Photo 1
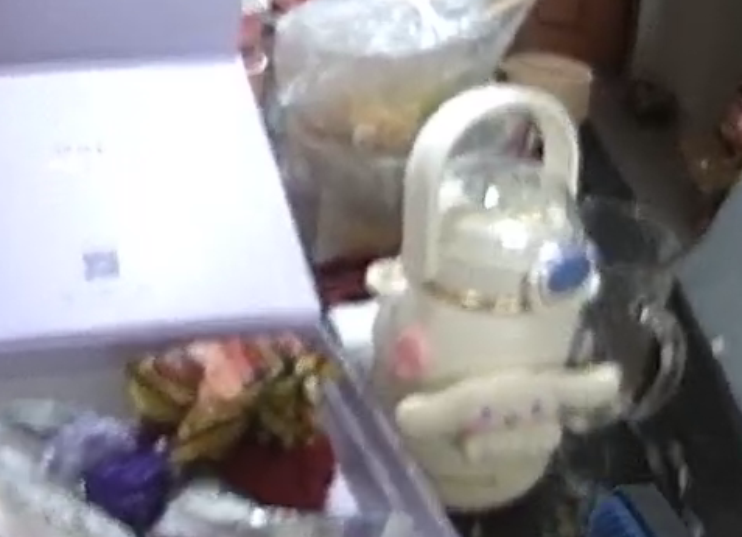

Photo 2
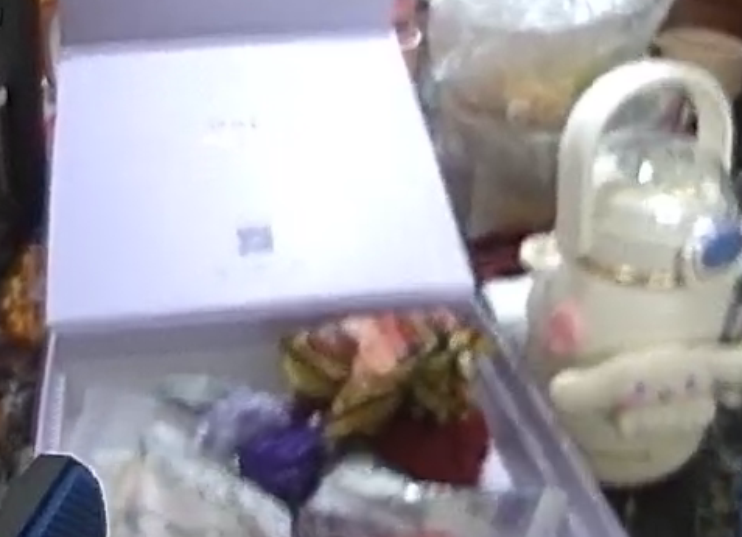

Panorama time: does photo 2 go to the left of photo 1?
yes

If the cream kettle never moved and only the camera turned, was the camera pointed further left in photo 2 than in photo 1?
yes

